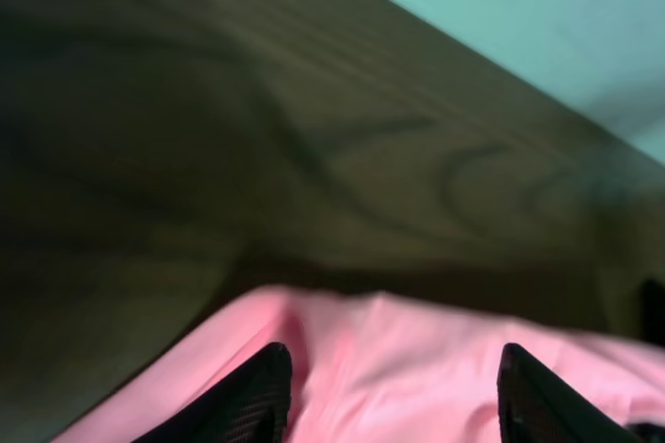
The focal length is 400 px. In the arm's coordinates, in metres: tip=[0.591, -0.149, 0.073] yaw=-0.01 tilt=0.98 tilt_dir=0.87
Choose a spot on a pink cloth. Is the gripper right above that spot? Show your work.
Pink cloth: at (398, 356)
Where the gripper would land: (248, 346)
Offset right in the image: about 0.070 m
Offset up in the image: about -0.006 m
Image right, in the arm's axes = (cos(yaw), sin(yaw)) = (cos(-0.01), sin(-0.01)) = (1.000, -0.010)
Image up, in the arm's axes = (-sin(yaw), cos(yaw)) = (0.010, 1.000)
Move = offset right * image right + offset up * image up = 0.070 * (1.000, -0.010) + (-0.006) * (0.010, 1.000) = (0.070, -0.007) m
Target = tip + move = (0.591, -0.149) + (0.070, -0.007) = (0.661, -0.156) m
Length of the move = sqrt(0.070^2 + (-0.007)^2) = 0.070 m
Lined up (within 0.02 m)? 0.070 >= 0.02, so no
